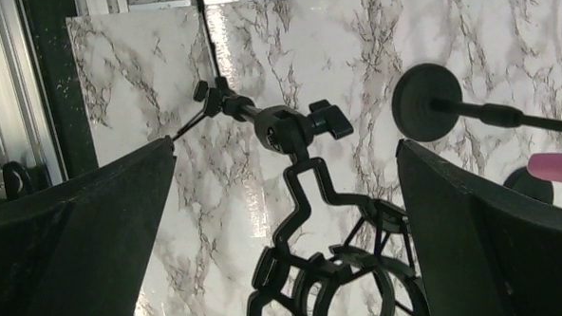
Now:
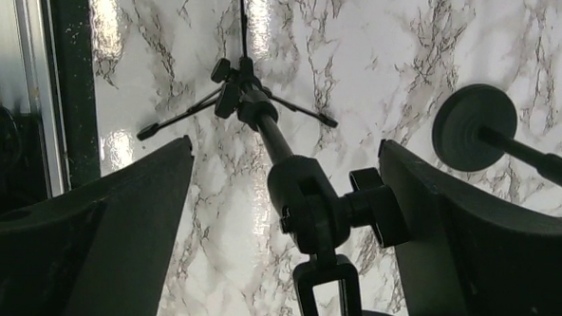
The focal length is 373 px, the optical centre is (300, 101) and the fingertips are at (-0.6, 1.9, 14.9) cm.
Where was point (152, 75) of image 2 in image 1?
[140, 110]
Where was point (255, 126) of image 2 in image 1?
[238, 115]
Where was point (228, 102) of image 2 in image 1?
[213, 106]
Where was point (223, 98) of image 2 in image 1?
[208, 104]
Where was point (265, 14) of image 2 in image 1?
[227, 40]
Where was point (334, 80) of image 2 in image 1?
[298, 84]
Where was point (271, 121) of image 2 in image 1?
[250, 107]
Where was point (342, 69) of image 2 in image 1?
[302, 74]
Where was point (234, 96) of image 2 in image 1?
[216, 99]
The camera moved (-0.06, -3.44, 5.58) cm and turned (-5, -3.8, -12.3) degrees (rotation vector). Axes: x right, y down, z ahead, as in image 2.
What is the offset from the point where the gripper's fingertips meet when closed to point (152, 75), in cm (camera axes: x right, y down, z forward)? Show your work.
Same point in image 1: (140, 110)
Lens distortion: small
Corrected for the turn = (140, 110) rotated by (5, 3.8, 12.3) degrees = (173, 47)
Parallax in y = 47 - 75 = -28 px
Pixels from centre = 47 - 101 = -54 px
Depth = (focal length × move down - pixels from centre × move ahead) / parallax = (373 × (-3.44) - (-54) × 5.58) / (-28) = (-1283.12 - (-301.32)) / (-28) = -981.8 / (-28) = 35.1 cm
Right of the camera = (x - centre x) × depth / focal length = (152 - 300) × 35.1 / 373 = -13.9 cm
Down from the camera = (y - centre y) × depth / focal length = (75 - 101) × 35.1 / 373 = -2.4 cm
Offset = (right, down, depth) - fingertips = (-13.9, -2.4, 35.1) - (-0.6, 1.9, 14.9) = (-13.3, -4.3, 20.2) cm
Would the fingertips close on that exact spot? no
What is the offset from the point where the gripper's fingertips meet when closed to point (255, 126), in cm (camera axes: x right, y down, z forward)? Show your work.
Same point in image 1: (238, 115)
Lens distortion: small
Corrected for the turn = (238, 115) rotated by (5, 3.8, 12.3) degrees = (265, 72)
Parallax in y = 72 - 126 = -54 px
Pixels from centre = 72 - 101 = -29 px
Depth = (focal length × move down - pixels from centre × move ahead) / parallax = (373 × (-3.44) - (-29) × 5.58) / (-54) = (-1283.12 - (-161.82)) / (-54) = -1121.3 / (-54) = 20.8 cm
Right of the camera = (x - centre x) × depth / focal length = (255 - 300) × 20.8 / 373 = -2.5 cm
Down from the camera = (y - centre y) × depth / focal length = (126 - 101) × 20.8 / 373 = 1.4 cm
Offset = (right, down, depth) - fingertips = (-2.5, 1.4, 20.8) - (-0.6, 1.9, 14.9) = (-1.9, -0.5, 5.9) cm
Would the fingertips close on that exact spot? no
